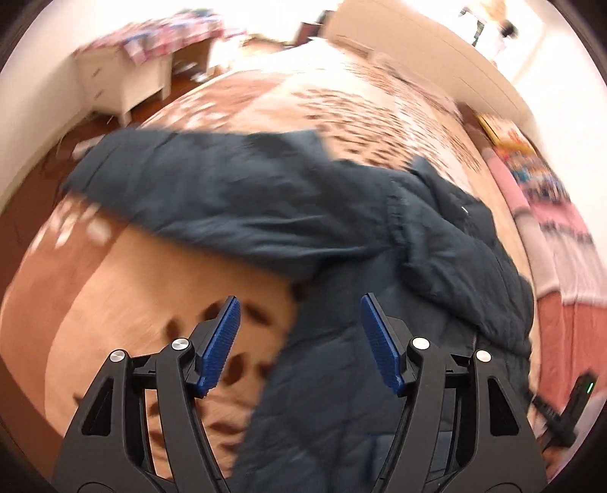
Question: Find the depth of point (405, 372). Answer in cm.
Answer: Roughly 6.2 centimeters from the viewpoint.

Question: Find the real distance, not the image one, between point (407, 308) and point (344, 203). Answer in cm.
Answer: Just about 11.9 centimeters.

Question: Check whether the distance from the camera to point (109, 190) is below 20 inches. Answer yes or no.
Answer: yes

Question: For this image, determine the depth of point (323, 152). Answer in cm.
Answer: Close to 22.9 centimeters.

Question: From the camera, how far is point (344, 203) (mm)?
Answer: 208 millimeters.

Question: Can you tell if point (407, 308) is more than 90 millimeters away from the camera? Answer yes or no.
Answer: yes

